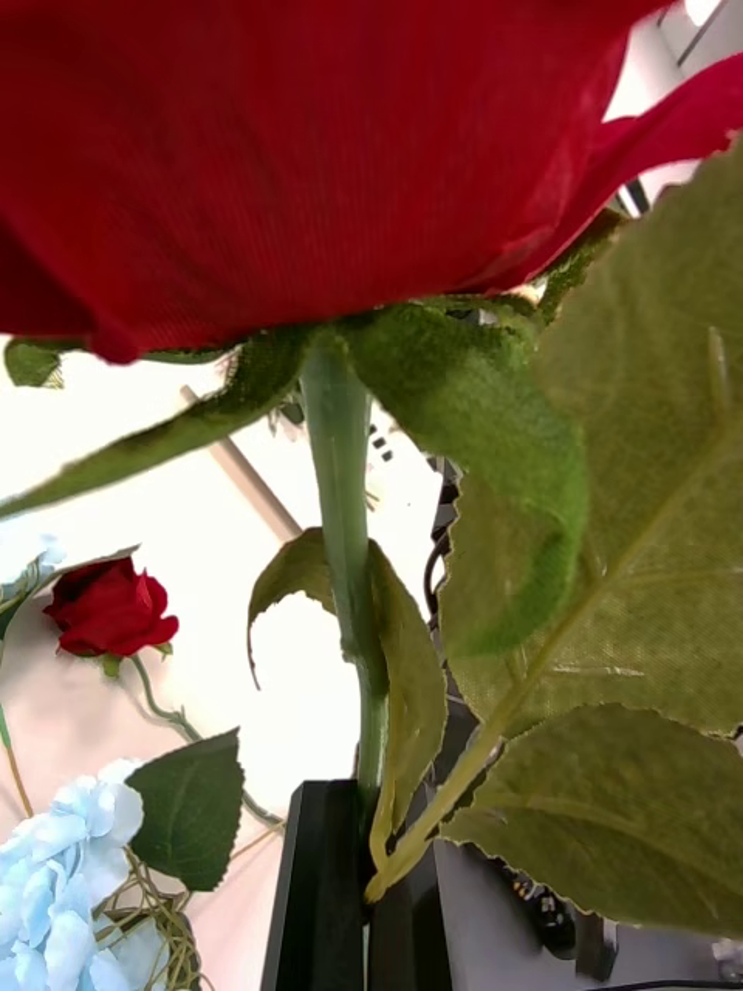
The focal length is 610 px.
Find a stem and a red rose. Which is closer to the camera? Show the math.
Stem: pixel (178, 720), depth ~ 48.8 cm
Red rose: pixel (107, 607), depth ~ 42.1 cm
Depths: 42.1 < 48.8
Answer: red rose
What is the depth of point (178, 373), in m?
0.721
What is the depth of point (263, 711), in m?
0.572
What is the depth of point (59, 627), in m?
0.441
